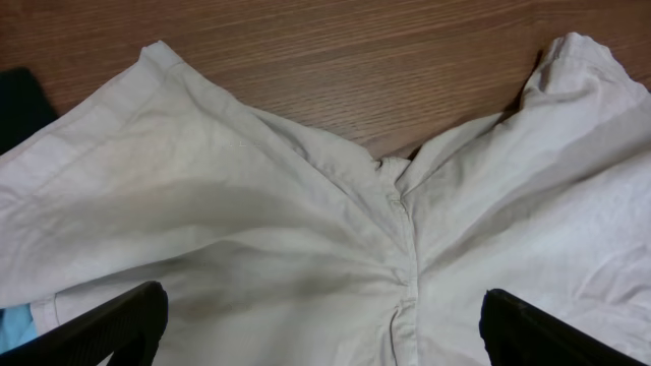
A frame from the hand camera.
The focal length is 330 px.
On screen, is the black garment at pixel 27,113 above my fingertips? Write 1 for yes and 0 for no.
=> 1.
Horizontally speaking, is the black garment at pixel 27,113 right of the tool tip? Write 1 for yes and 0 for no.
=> 0
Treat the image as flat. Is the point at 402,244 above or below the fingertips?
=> In the image, the point at 402,244 is above the fingertips.
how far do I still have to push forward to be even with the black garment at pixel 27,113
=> Around 18.5 centimeters forward.
